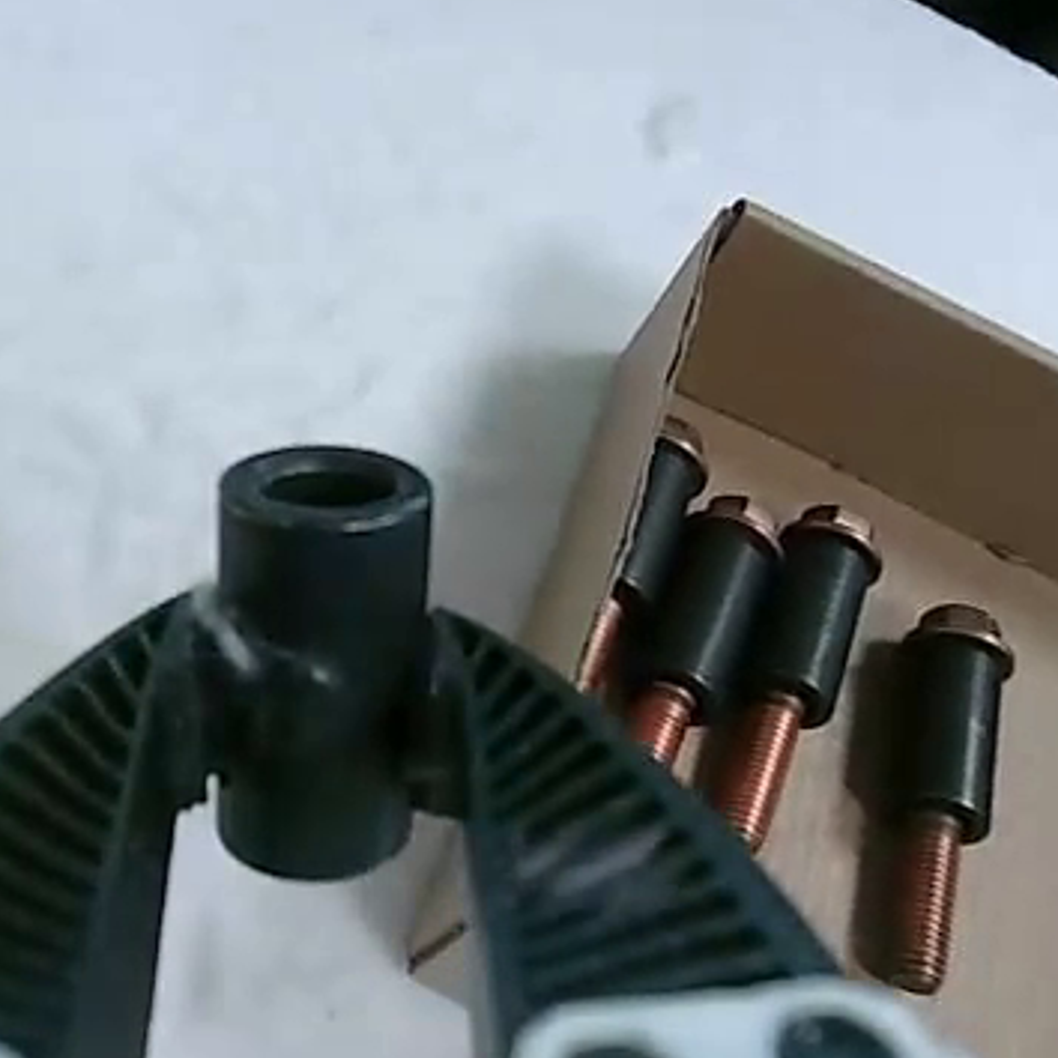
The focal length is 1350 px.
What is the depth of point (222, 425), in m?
0.25
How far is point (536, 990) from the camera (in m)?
0.09
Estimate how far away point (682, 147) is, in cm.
33.6
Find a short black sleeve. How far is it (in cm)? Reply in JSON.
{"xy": [315, 790], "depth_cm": 12.8}
